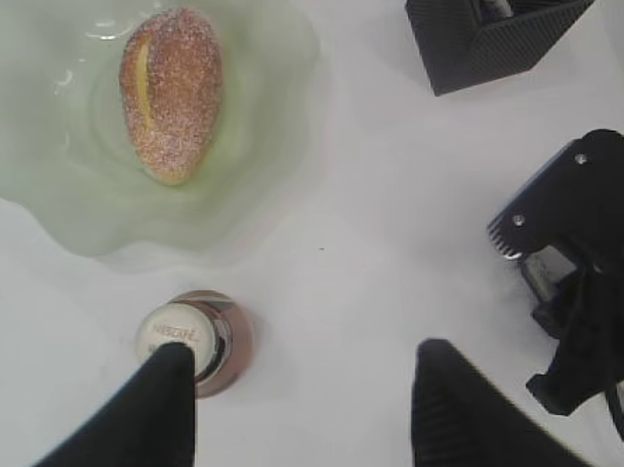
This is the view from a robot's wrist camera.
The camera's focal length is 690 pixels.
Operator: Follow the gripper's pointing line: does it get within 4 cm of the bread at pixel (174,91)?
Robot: No.
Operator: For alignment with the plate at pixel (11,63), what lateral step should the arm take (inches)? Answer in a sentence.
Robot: Centering the tool tip on the plate at pixel (11,63) calls for a sideways translation of 7.2 in left.
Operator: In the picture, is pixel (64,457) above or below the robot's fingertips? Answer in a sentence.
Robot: In the picture, pixel (64,457) is below the robot's fingertips.
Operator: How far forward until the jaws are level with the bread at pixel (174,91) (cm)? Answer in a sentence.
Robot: Looking down the gripper's axis, the fingertips are behind the bread at pixel (174,91) by 30.6 cm.
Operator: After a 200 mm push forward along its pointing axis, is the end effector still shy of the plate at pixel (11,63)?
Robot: Yes.
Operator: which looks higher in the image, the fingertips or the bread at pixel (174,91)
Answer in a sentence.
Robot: In the image, the bread at pixel (174,91) appears higher than the fingertips.
